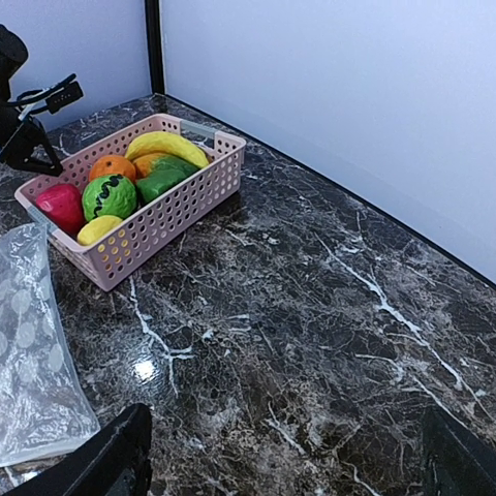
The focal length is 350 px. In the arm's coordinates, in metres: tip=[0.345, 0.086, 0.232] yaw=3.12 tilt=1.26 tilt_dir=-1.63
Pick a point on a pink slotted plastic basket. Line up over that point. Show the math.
Pink slotted plastic basket: at (110, 260)
Where the gripper would land: below the picture
Gap right in the picture: about -0.184 m
Gap up in the picture: about 0.225 m
Picture right, in the arm's axes = (cos(yaw), sin(yaw)) = (cos(3.12), sin(3.12)) = (-1.000, 0.022)
Picture up, in the arm's axes = (-sin(yaw), cos(yaw)) = (-0.022, -1.000)
Move = gap right * picture right + gap up * picture up = -0.184 * (-1.000, 0.022) + 0.225 * (-0.022, -1.000) = (0.179, -0.229) m
Goal = tip + move = (0.345, 0.086) + (0.179, -0.229) = (0.524, -0.143) m
Distance to move = sqrt(0.179^2 + (-0.229)^2) = 0.291 m
Lined up before the move (within 0.02 m)? 0.291 >= 0.02, so no
